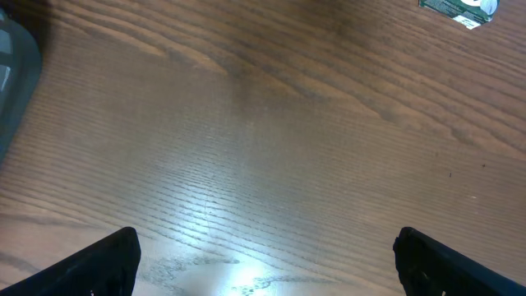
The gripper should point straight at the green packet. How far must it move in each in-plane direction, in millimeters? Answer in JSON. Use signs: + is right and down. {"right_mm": 195, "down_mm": -78}
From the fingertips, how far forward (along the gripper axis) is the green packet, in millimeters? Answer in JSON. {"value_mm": 208}
